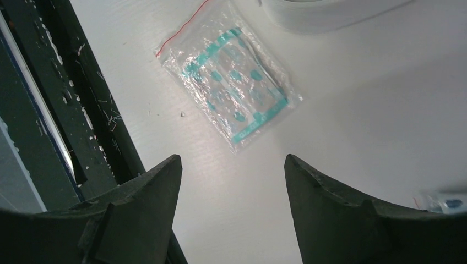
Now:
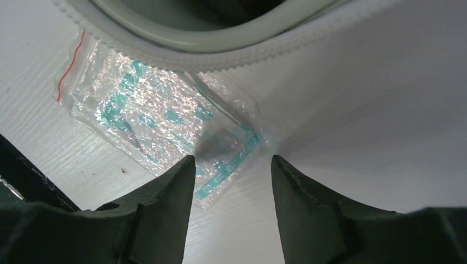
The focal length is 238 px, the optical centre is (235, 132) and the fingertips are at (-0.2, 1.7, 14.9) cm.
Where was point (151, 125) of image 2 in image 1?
[218, 79]
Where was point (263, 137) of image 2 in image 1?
[291, 99]
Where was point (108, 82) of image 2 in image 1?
[199, 46]
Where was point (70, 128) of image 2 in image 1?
[156, 76]
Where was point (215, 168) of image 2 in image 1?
[253, 116]
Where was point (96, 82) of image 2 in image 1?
[190, 44]
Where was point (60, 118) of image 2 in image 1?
[152, 68]
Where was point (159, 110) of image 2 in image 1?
[227, 69]
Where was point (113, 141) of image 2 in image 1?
[187, 88]
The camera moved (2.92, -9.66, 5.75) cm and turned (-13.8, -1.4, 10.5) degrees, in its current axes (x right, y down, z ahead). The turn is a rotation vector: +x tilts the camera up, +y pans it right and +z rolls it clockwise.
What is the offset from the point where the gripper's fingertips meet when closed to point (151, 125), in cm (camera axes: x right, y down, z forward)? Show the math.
In image 1: (218, 79)
Lens distortion: small
Without the rotation = (218, 79) rotated by (13.8, 1.4, -10.5) degrees = (207, 19)
Parallax in y = 19 − 125 = -106 px
Pixels from centre = 19 − 132 = -113 px
Depth = (focal length × move down − pixels from centre × move ahead) / parallax = (238 × (-9.66) − (-113) × 5.75) / (-106) = (-2299.08 − (-649.75)) / (-106) = -1649.33 / (-106) = 15.6 cm
Right of the camera = (x − centre x) × depth / focal length = (151 − 235) × 15.6 / 238 = -5.5 cm
Down from the camera = (y − centre y) × depth / focal length = (125 − 132) × 15.6 / 238 = -0.5 cm
Offset = (right, down, depth) − fingertips = (-5.5, -0.5, 15.6) − (-0.2, 1.7, 14.9) = (-5.3, -2.2, 0.7) cm
Between the fingers? no
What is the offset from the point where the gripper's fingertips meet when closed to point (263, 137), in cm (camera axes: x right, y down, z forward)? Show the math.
In image 1: (291, 99)
Lens distortion: small
Without the rotation = (291, 99) rotated by (13.8, 1.4, -10.5) degrees = (288, 26)
Parallax in y = 26 − 137 = -111 px
Pixels from centre = 26 − 132 = -106 px
Depth = (focal length × move down − pixels from centre × move ahead) / parallax = (238 × (-9.66) − (-106) × 5.75) / (-111) = (-2299.08 − (-609.5)) / (-111) = -1689.58 / (-111) = 15.2 cm
Right of the camera = (x − centre x) × depth / focal length = (263 − 235) × 15.2 / 238 = 1.8 cm
Down from the camera = (y − centre y) × depth / focal length = (137 − 132) × 15.2 / 238 = 0.3 cm
Offset = (right, down, depth) − fingertips = (1.8, 0.3, 15.2) − (-0.2, 1.7, 14.9) = (2.0, -1.4, 0.3) cm
Between the fingers? maybe
